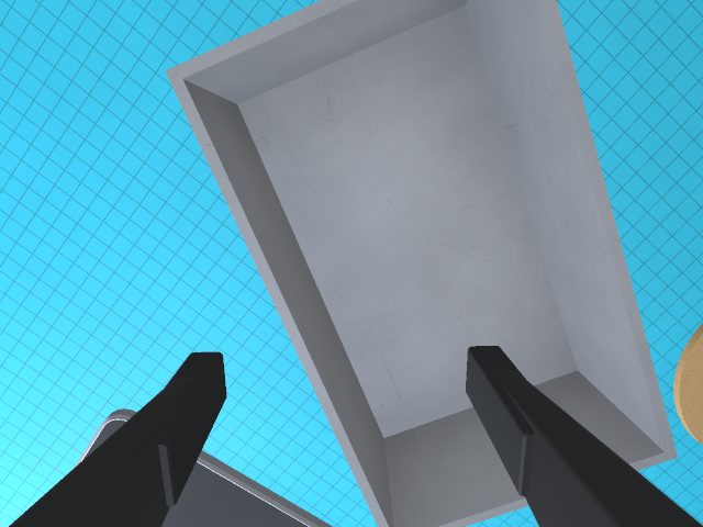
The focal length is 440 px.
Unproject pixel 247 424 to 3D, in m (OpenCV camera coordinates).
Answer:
(-0.053, 0.082, 0.223)

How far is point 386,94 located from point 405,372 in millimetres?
128

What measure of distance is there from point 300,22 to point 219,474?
0.677ft

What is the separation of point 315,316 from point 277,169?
0.07 m

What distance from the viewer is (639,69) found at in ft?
0.60

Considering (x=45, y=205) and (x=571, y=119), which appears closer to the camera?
(x=571, y=119)

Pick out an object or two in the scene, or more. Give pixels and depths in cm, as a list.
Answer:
- bin [428, 234]: 19.7 cm

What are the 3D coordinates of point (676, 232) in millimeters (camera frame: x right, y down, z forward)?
(148, -14, 200)

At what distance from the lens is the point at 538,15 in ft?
0.41

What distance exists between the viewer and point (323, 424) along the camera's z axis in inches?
8.78

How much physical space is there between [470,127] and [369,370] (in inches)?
4.73

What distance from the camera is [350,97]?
0.18 m

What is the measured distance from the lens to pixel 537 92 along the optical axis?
143 millimetres

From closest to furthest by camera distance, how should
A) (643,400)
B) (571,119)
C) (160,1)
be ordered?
(571,119) < (643,400) < (160,1)

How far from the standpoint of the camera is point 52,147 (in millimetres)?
192

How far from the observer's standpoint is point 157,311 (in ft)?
0.69

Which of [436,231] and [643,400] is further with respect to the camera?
[436,231]

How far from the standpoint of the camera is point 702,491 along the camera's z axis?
23.2cm
